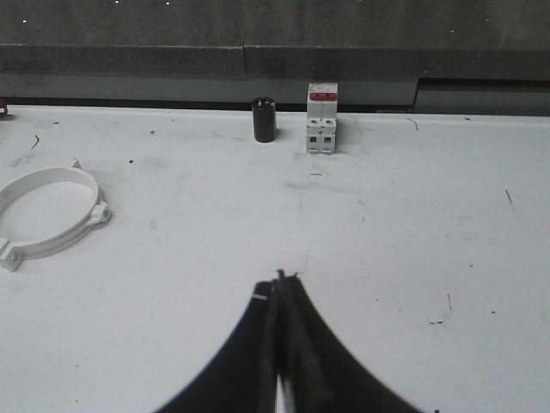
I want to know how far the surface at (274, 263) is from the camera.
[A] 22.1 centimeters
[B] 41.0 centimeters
[B] 41.0 centimeters
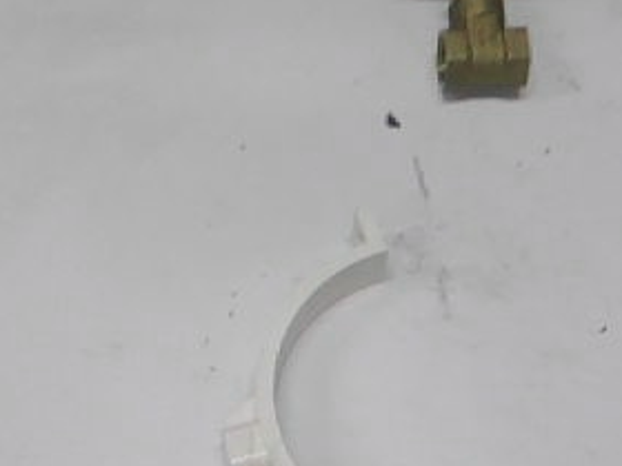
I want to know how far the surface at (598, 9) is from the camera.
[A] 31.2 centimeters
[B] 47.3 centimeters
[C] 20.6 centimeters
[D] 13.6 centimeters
[B] 47.3 centimeters
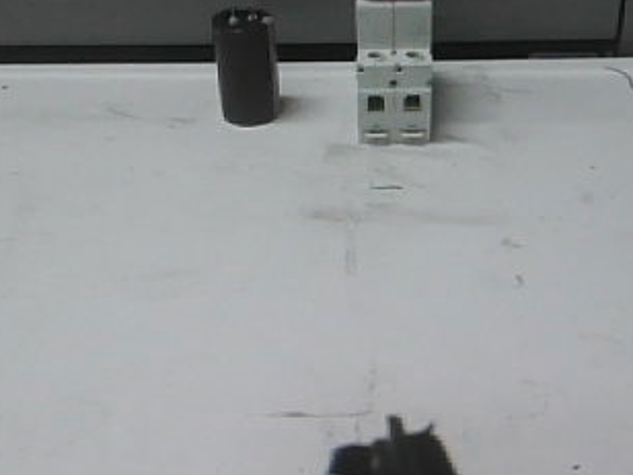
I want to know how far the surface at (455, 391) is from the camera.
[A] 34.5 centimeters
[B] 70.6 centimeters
[A] 34.5 centimeters
